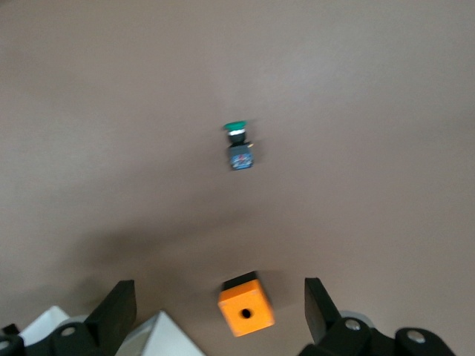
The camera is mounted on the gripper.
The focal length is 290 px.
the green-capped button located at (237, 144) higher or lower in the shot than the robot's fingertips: higher
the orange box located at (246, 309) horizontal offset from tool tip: right by 28mm
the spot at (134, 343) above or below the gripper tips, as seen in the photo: below
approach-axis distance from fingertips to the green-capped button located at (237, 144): 329mm
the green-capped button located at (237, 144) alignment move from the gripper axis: right by 12mm, up by 79mm
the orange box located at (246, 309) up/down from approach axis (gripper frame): down by 216mm
